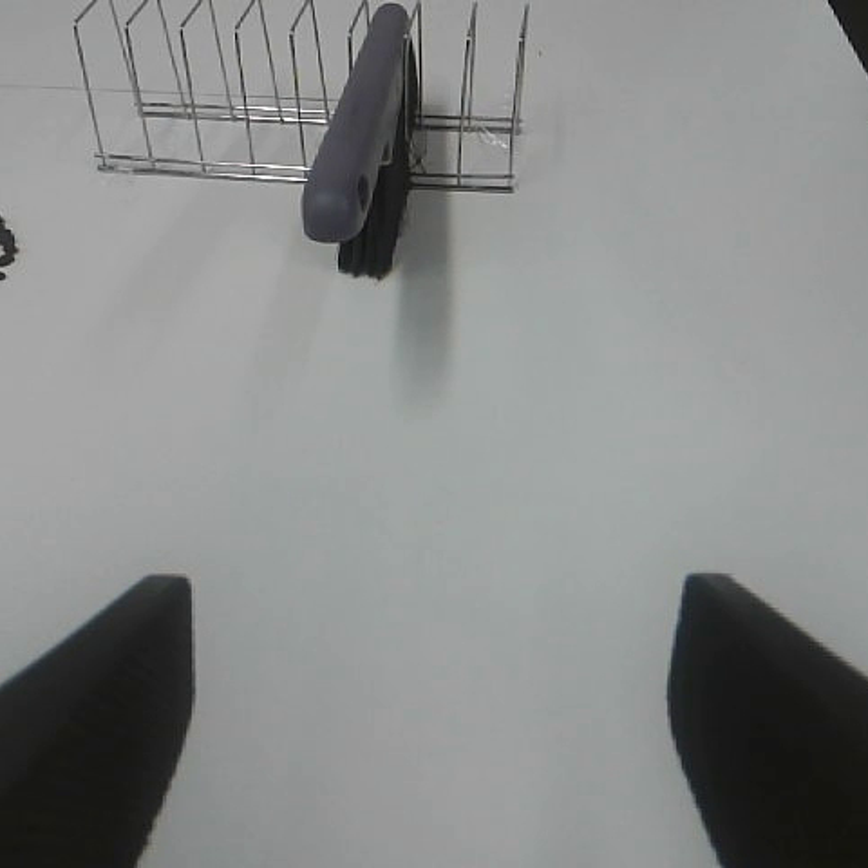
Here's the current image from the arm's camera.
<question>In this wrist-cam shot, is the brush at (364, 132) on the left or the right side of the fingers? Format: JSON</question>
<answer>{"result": "left"}</answer>
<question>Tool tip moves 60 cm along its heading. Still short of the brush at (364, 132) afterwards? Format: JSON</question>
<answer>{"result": false}</answer>
